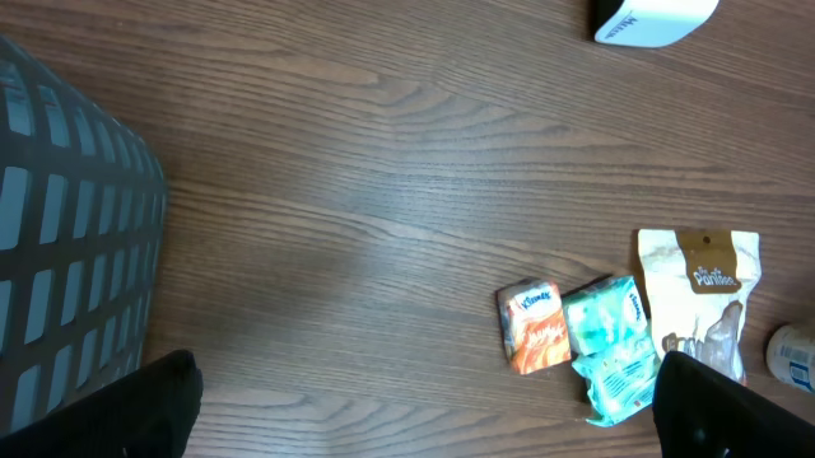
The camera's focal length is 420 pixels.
> If y counts upward from the bottom of the image, does min(y of the orange packet seen at (x=532, y=322), y of the white barcode scanner) equal the y of the orange packet seen at (x=532, y=322)?
yes
> Would the orange packet seen at (x=532, y=322) survive a crop that discards the left half of the image?
yes
> Sweeping sideways from the photo's centre, which direction gets you to the edge without ever passing the white barcode scanner, right or left?
left
> Using clock directions with 12 straight ahead, is the orange packet seen at (x=532, y=322) nearer 3 o'clock or 9 o'clock for someone in front of the camera facing it?
9 o'clock
